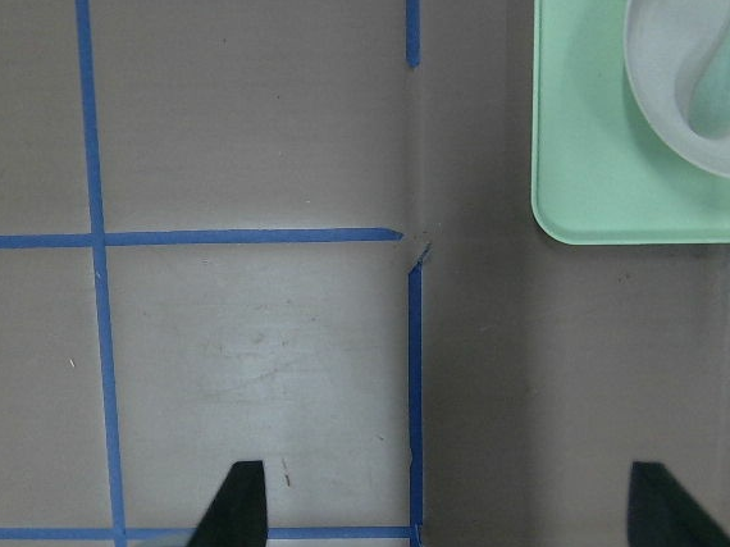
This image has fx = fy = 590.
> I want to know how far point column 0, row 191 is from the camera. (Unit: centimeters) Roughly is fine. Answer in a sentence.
The range from the camera to point column 0, row 191 is 46cm.
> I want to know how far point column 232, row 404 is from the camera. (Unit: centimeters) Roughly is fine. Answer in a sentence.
The range from the camera to point column 232, row 404 is 47cm.
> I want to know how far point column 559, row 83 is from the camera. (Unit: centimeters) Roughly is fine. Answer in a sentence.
The range from the camera to point column 559, row 83 is 43cm.
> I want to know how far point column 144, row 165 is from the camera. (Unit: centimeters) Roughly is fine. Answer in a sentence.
The range from the camera to point column 144, row 165 is 46cm.
